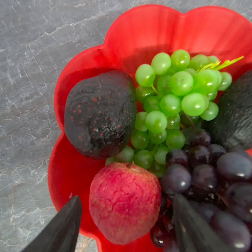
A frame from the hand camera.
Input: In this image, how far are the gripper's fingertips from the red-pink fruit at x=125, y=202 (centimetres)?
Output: The fingertips are 1.0 cm from the red-pink fruit at x=125, y=202.
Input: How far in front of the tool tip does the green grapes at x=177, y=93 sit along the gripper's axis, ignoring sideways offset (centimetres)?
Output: The green grapes at x=177, y=93: 5.4 cm.
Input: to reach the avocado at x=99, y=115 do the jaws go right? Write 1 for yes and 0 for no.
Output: 0
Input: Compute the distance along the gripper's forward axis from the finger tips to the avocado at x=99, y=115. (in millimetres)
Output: Looks like 25 mm.
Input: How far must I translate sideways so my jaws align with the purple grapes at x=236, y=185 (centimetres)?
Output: 6.7 cm to the right to line up with the purple grapes at x=236, y=185.
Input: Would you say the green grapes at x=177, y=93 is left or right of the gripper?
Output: Should be right.
